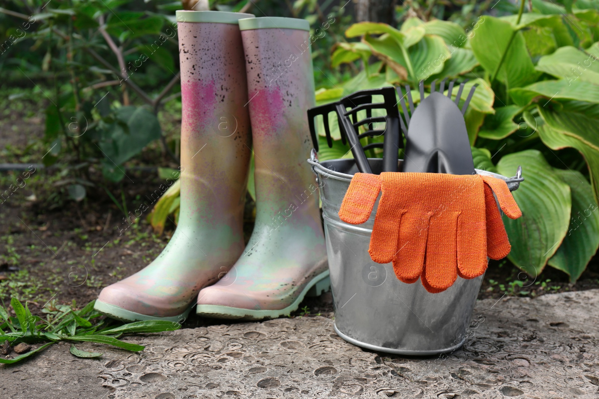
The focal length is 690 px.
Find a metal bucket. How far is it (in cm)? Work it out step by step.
Position in the image: (378, 283)
Opposite edges: (308, 161), (437, 353)
Apparent size = √((437 − 308)² + (353 − 161)²) = 231 px
Real size ≈ 26.7 cm
Depth = focal length × real size / apparent size = 690 × 26.7 / 231 = 79.8 cm
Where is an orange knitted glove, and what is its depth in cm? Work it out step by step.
Position in the image: (432, 222)
Opposite edges: (341, 208), (506, 235)
Apparent size = √((506 − 341)² + (235 − 208)²) = 167 px
Real size ≈ 17.5 cm
Depth = focal length × real size / apparent size = 690 × 17.5 / 167 = 72.3 cm
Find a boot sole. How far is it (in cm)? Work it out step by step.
Position in the image: (271, 314)
Opposite edges: (198, 314), (330, 288)
Apparent size = √((330 − 198)² + (314 − 288)²) = 135 px
Real size ≈ 17.5 cm
Depth = focal length × real size / apparent size = 690 × 17.5 / 135 = 89.4 cm
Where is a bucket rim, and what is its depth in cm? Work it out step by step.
Position in the image: (346, 176)
Opposite edges: (312, 167), (522, 178)
Apparent size = √((522 − 312)² + (178 − 167)²) = 210 px
Real size ≈ 23.8 cm
Depth = focal length × real size / apparent size = 690 × 23.8 / 210 = 78.2 cm
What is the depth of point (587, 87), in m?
1.07
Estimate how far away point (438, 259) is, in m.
0.72
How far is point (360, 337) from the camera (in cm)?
81.4
